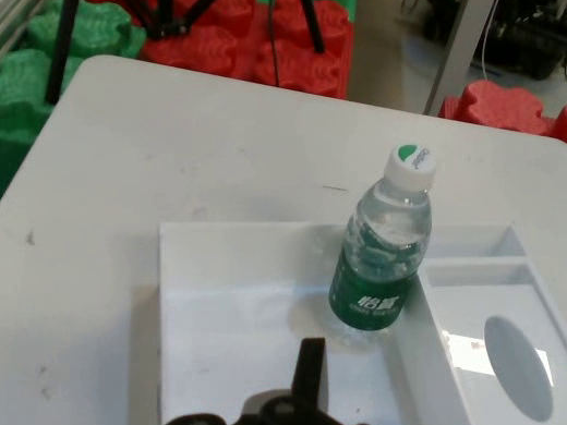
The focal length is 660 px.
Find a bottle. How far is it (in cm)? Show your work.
Position in the image: (382, 258)
Edge pixels: (348, 219), (425, 253)
Size in the image = sqrt((425 - 348)**2 + (253 - 219)**2) = 84 px
Actual size ~ 6.0 cm
Depth = focal length * actual size / size in the image = 660 * 6.0 / 84 = 47.1 cm
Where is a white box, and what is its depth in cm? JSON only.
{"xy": [218, 317], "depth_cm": 54.1}
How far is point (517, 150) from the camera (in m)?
0.796
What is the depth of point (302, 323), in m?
0.553
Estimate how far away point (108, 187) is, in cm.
62.5
